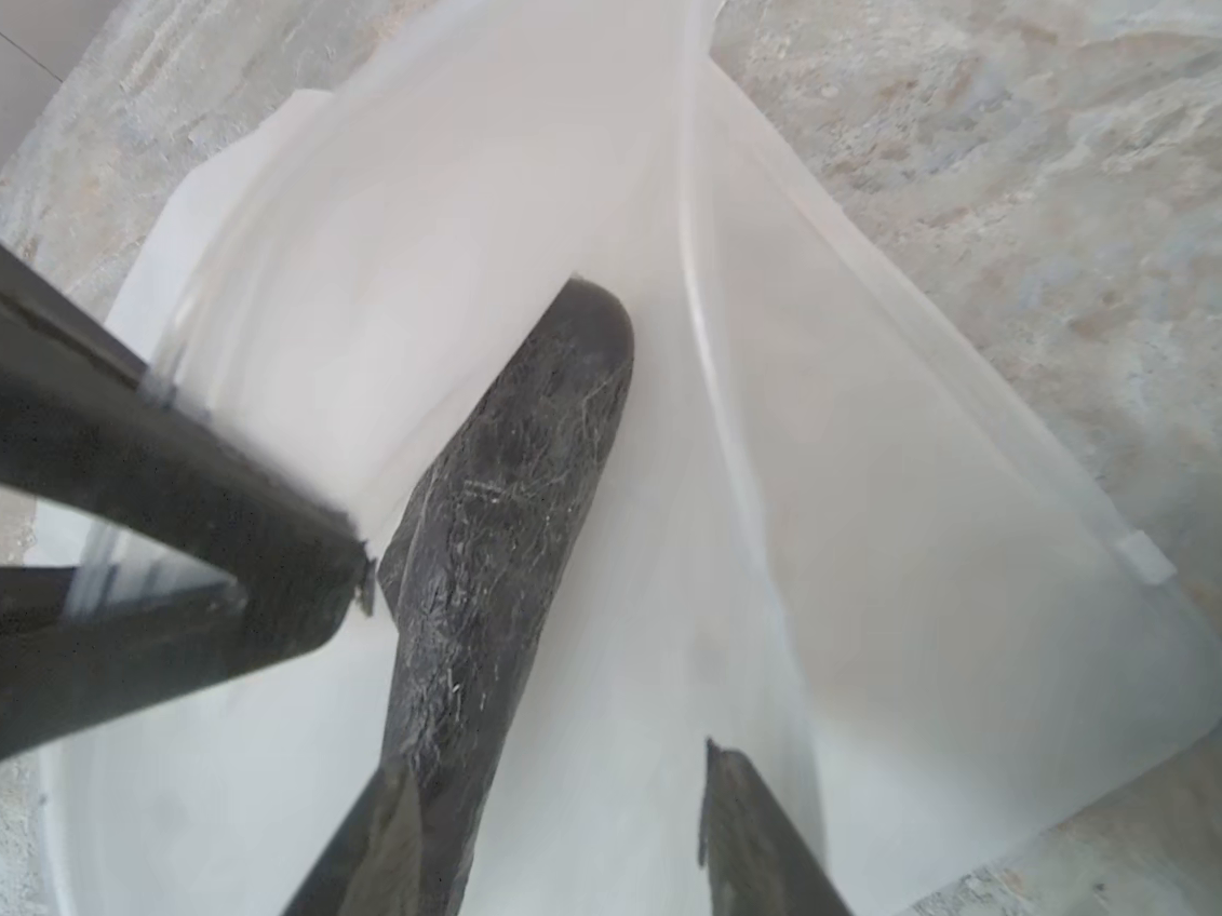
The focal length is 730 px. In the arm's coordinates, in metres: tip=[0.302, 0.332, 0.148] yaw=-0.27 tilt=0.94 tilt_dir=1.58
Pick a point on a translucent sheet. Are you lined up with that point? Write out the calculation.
Translucent sheet: pixel (854, 589)
Going straight down, the gripper lands at: (727, 753)
Error right in the image ≈ 0.039 m
Error up in the image ≈ 0.041 m
Image right, in the arm's axes = (cos(yaw), sin(yaw)) = (cos(-0.27), sin(-0.27)) = (0.964, -0.267)
Image up, in the arm's axes = (-sin(yaw), cos(yaw)) = (0.267, 0.964)
Move = error right × image right + error up × image up = 0.039 × (0.964, -0.267) + 0.041 × (0.267, 0.964) = (0.049, 0.029) m
Target = tip + move = (0.302, 0.332) + (0.049, 0.029) = (0.351, 0.361) m
Length of the move = √(0.049² + 0.029²) = 0.057 m
Lined up (within 0.02 m)? 0.057 ≥ 0.02, so no
